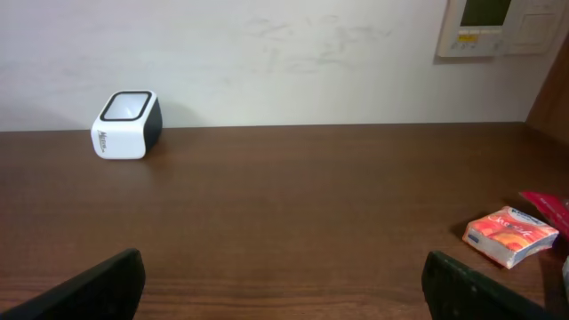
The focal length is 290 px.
L/R of the orange packet w.r.t. gripper = Right.
the red bag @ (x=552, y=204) left-right relation to gripper = Right.
the orange packet forward distance from tips along the gripper's pointing direction = 174 mm.
